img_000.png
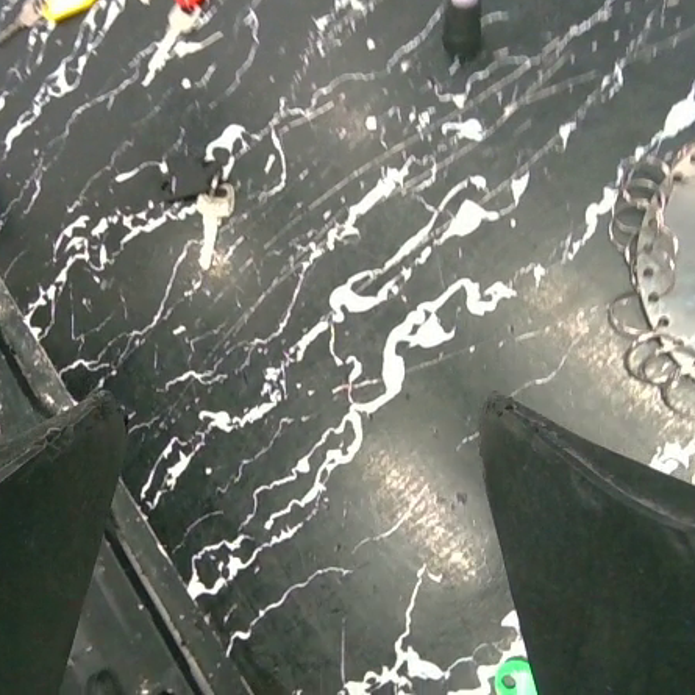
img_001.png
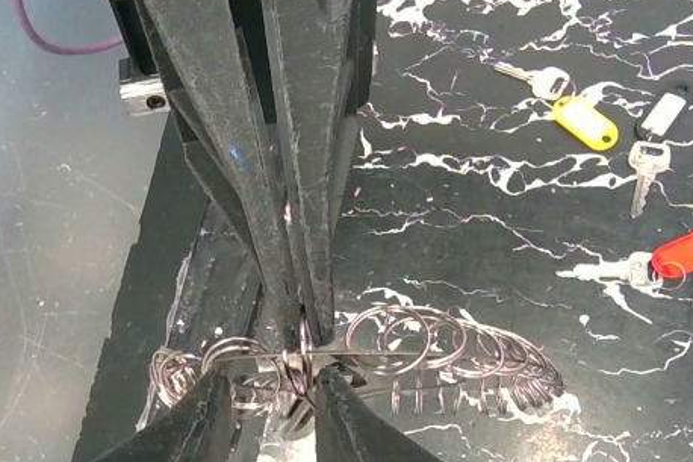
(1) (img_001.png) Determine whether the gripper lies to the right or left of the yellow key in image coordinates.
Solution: left
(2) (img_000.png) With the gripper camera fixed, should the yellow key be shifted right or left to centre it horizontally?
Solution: right
